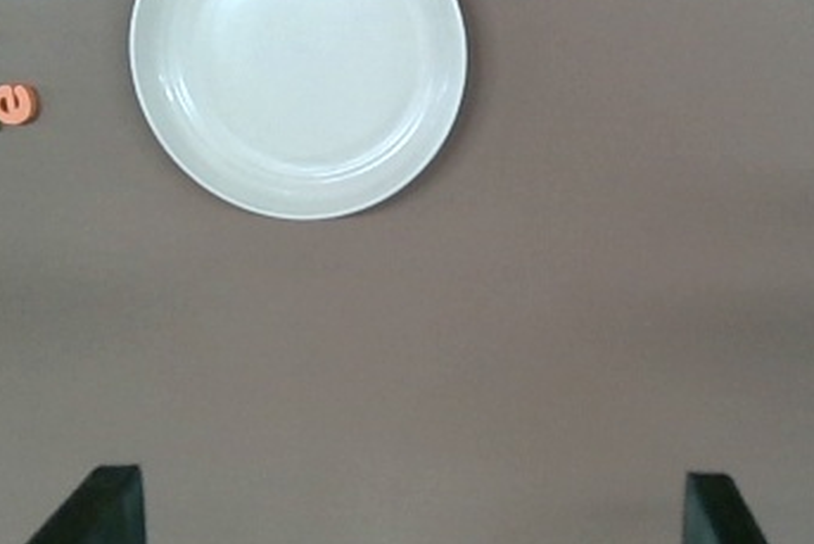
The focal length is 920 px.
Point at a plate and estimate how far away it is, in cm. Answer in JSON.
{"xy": [295, 29], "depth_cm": 55.9}
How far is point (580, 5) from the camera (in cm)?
55.8
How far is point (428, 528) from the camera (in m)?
0.626
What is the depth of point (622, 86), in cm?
56.7
